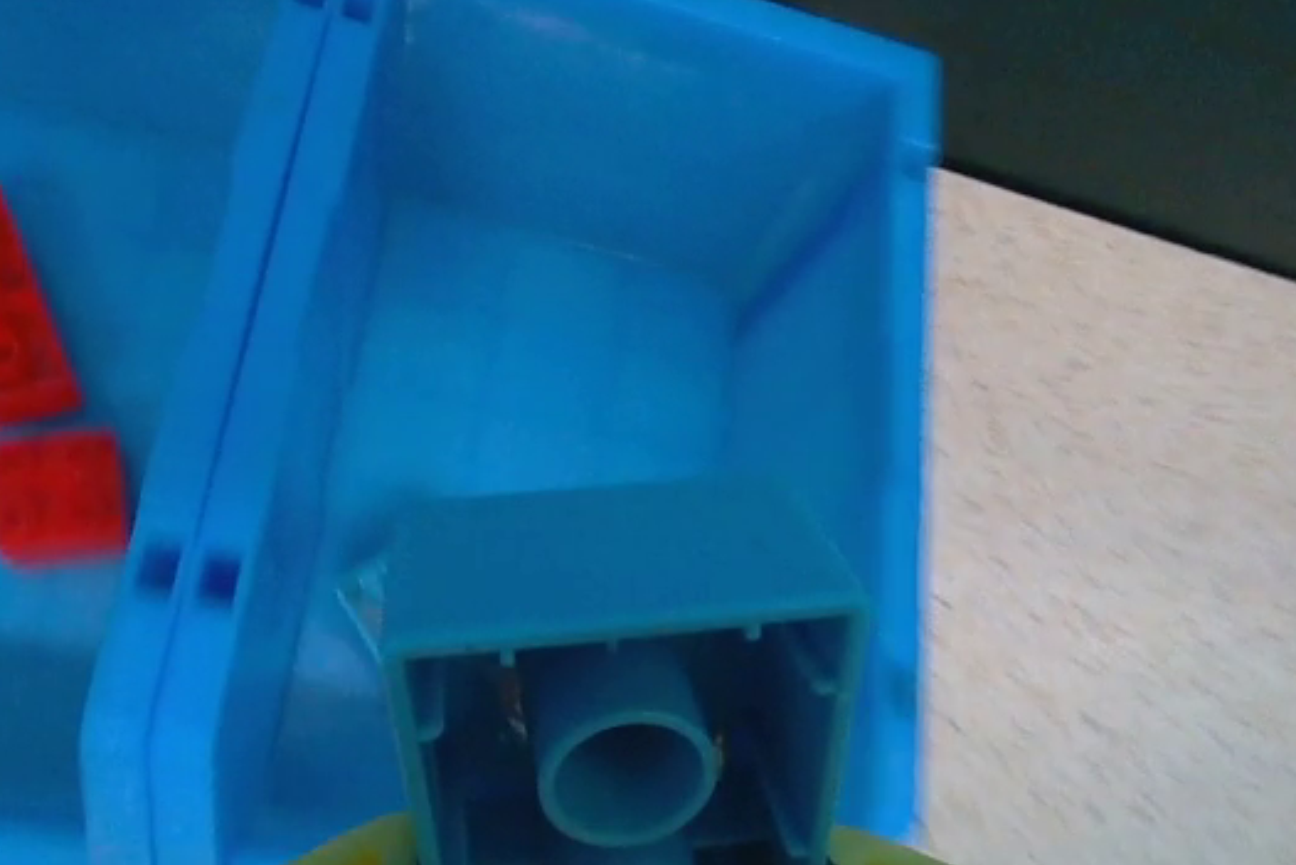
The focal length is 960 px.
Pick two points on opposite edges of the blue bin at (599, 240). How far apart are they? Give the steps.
Actual span ≈ 15.2 cm
Edge pixels: (230, 414), (920, 435)
Apparent span = √((920 - 230)² + (435 - 414)²) = 690 px
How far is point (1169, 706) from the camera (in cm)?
36.0
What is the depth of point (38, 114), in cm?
29.7
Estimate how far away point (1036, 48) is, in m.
0.341
